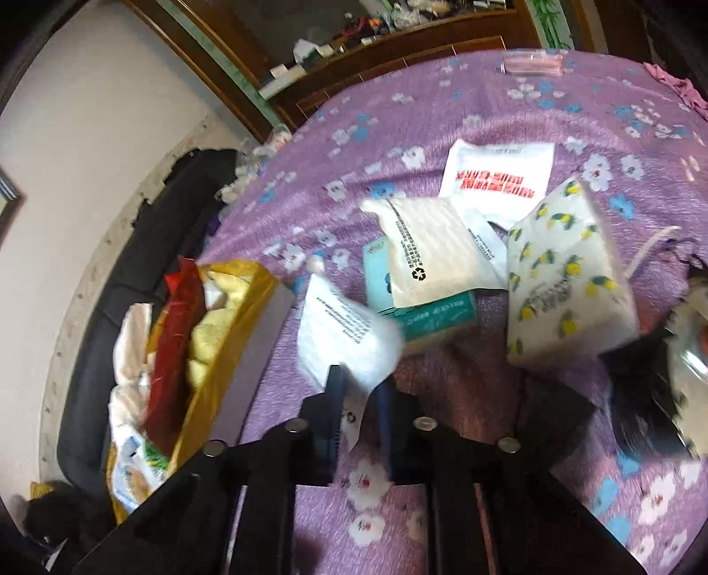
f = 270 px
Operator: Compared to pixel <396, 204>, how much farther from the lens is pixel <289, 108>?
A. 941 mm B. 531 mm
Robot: A. 941 mm
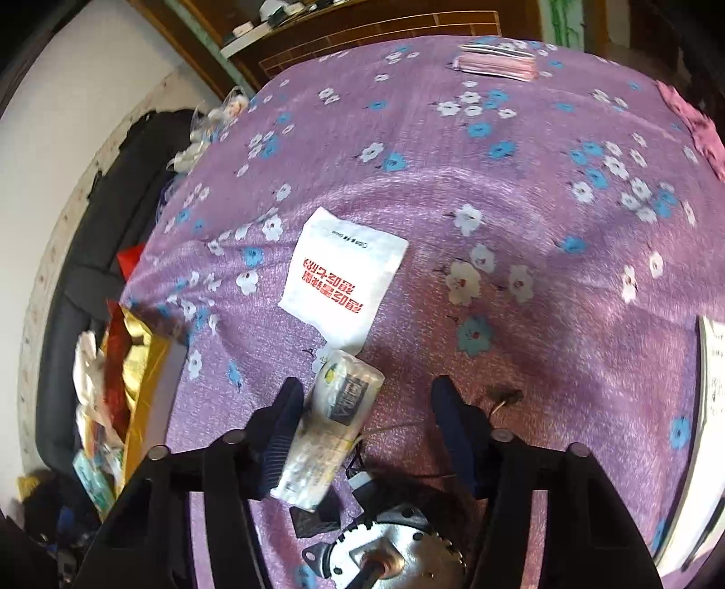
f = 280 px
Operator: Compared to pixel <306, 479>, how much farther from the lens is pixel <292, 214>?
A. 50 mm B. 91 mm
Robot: B. 91 mm
